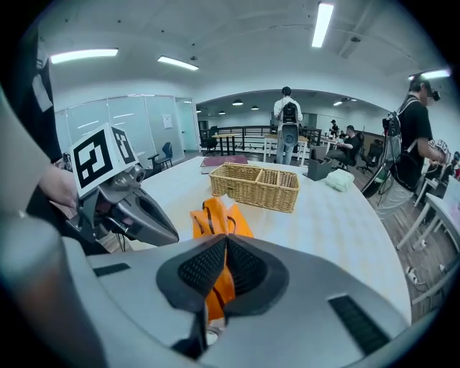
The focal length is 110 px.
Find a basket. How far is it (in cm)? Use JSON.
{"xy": [272, 190], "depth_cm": 30.5}
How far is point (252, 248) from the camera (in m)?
0.078
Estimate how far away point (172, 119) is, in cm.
330.1
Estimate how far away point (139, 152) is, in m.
2.560
